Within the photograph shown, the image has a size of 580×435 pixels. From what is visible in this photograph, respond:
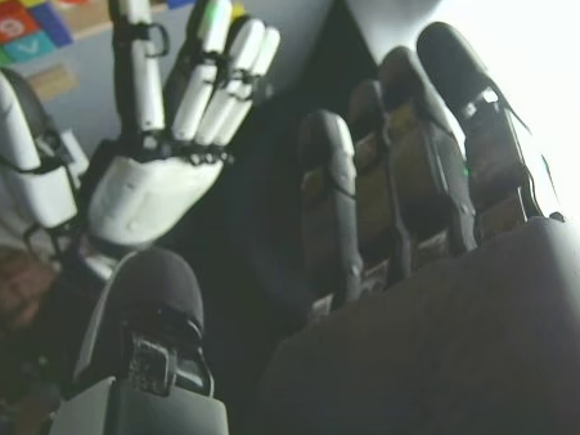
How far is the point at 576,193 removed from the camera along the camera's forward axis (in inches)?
16.48

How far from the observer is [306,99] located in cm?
86.4

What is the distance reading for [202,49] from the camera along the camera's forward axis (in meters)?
0.189

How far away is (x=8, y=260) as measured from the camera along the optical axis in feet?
2.752

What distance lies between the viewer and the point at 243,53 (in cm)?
19.7
